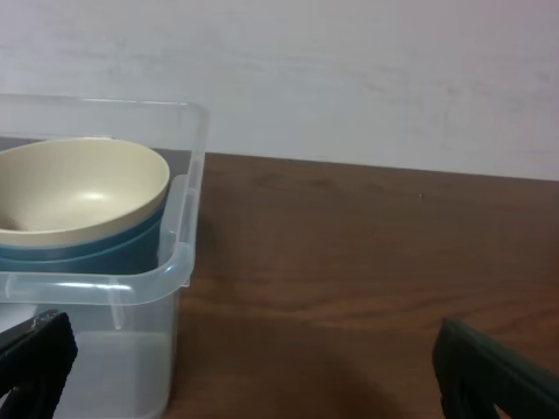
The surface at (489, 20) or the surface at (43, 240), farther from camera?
The surface at (489, 20)

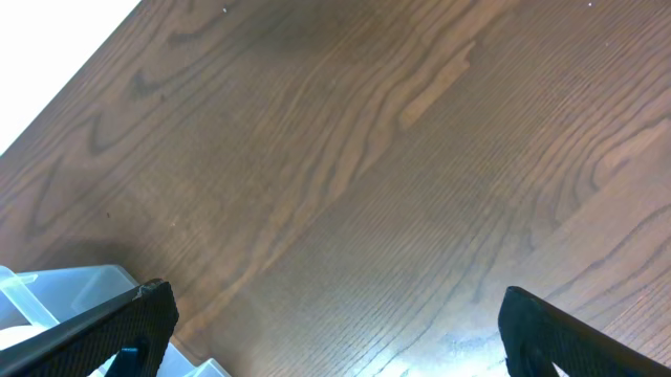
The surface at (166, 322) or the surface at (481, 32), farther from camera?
The surface at (481, 32)

